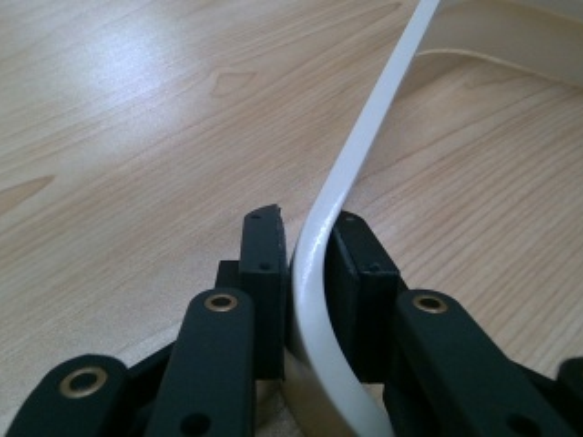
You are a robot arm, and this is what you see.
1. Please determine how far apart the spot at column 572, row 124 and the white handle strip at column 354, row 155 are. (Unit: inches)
4.7 inches
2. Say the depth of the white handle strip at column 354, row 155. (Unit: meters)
0.094 meters
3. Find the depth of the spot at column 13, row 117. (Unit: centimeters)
13.2 centimeters
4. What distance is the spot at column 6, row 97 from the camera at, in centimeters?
13.7 centimeters
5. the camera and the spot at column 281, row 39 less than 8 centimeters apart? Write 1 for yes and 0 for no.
0
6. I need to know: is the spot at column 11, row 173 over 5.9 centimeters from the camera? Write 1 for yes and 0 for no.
1
